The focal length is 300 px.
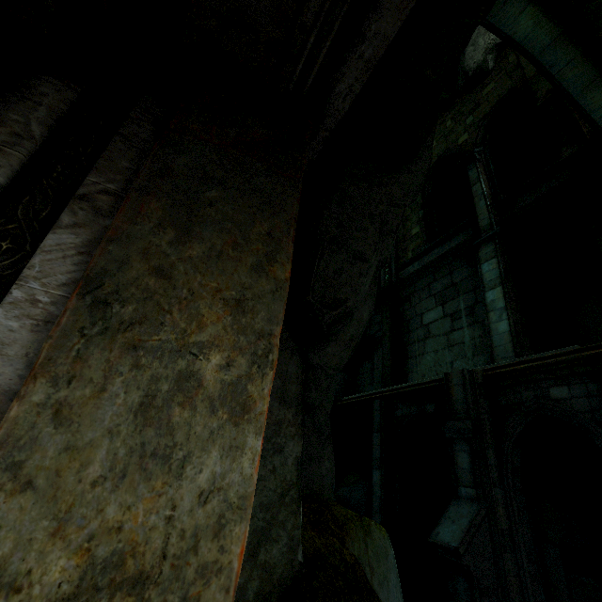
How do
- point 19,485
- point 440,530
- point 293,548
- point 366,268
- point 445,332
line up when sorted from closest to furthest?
1. point 19,485
2. point 293,548
3. point 366,268
4. point 440,530
5. point 445,332

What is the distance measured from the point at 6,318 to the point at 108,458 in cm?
57

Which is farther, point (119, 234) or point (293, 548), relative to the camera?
point (293, 548)

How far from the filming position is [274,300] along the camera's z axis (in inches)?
42.4

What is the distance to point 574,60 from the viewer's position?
20.1 ft

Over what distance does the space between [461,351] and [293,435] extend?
33.1 ft

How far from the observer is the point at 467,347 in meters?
10.5

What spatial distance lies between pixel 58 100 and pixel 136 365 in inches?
49.1

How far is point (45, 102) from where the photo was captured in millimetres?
1229

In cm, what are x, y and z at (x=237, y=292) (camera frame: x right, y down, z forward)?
(-22, -3, 102)

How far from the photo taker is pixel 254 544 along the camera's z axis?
72.6 inches

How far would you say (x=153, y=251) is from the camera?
95 centimetres

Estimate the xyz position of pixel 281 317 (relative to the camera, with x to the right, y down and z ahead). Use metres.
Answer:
(-0.07, 0.06, 1.07)

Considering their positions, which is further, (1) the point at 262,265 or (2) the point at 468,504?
(2) the point at 468,504

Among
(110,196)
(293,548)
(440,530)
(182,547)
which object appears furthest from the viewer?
(440,530)

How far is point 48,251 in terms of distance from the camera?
102 centimetres

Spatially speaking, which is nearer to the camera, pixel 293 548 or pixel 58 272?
pixel 58 272

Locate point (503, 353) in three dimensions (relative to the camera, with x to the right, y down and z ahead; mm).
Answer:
(5645, 1454, 8383)

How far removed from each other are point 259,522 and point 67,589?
5.17 feet

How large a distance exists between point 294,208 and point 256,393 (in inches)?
31.2

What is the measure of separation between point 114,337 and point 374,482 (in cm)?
980

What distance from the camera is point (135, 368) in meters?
0.80

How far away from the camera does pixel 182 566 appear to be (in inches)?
27.4
